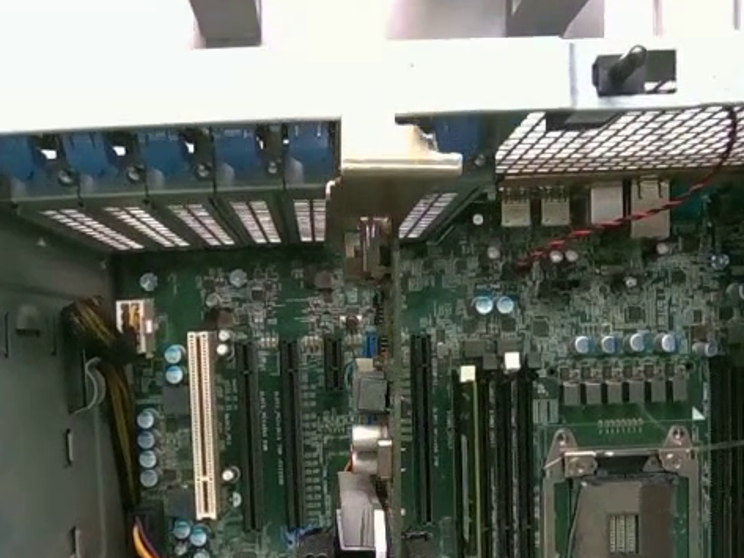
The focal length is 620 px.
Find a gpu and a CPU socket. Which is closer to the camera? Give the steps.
Gpu: pixel (364, 513), depth ≈ 14.4 cm
CPU socket: pixel (622, 528), depth ≈ 29.6 cm
Comparison: 14.4 < 29.6
Closer to the camera: gpu
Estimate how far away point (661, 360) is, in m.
0.294
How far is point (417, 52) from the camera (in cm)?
14.1
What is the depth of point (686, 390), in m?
0.295
